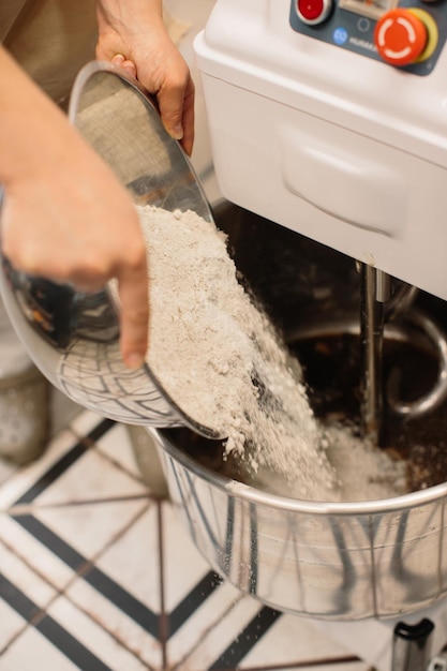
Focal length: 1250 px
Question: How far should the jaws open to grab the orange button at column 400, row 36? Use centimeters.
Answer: 4.0 cm

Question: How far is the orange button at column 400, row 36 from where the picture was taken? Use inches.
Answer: 34.6 in

